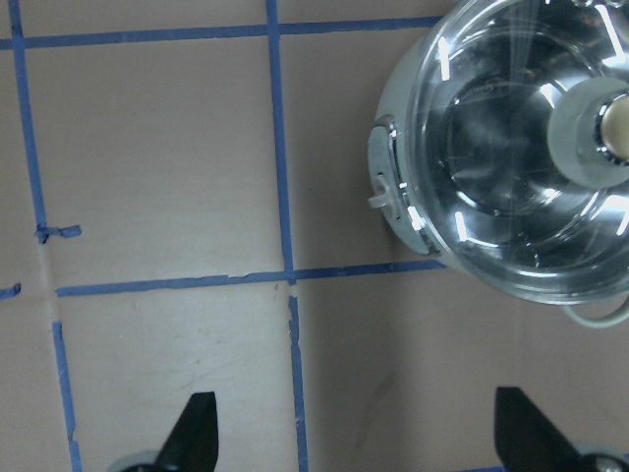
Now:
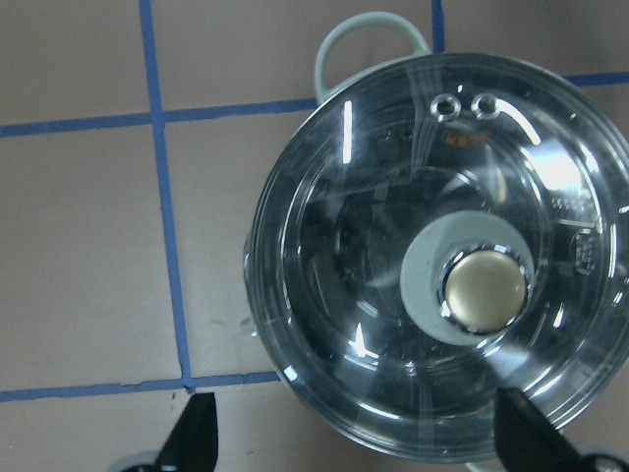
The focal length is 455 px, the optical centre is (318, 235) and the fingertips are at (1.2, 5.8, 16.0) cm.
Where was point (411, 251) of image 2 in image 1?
[557, 110]
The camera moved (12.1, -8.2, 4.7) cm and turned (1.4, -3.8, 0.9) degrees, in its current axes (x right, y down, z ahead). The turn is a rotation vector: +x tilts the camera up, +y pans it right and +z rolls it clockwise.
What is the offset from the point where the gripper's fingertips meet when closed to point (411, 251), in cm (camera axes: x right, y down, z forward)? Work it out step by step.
Same point in image 1: (557, 110)
Lens distortion: small
With the camera's turn undone = (557, 110) rotated by (-1.4, 3.8, -0.9) degrees = (593, 113)
Shift in x = 593 - 411 = 182 px
Pixels from centre = 593 - 318 = 275 px
Depth = (focal length * move right - pixels from centre * move ahead) / shift = (455 * 12.1 - 275 * 4.7) / 182 = (5505.5 - 1292.5) / 182 = 4213 / 182 = 23.1 cm
Right of the camera = (x - centre x) * depth / focal length = (411 - 318) * 23.1 / 455 = 4.7 cm
Down from the camera = (y - centre y) * depth / focal length = (251 - 235) * 23.1 / 455 = 0.8 cm
Offset = (right, down, depth) - fingertips = (4.7, 0.8, 23.1) - (1.2, 5.8, 16.0) = (3.5, -5.0, 7.1) cm
Is that point where the fingertips would close? no
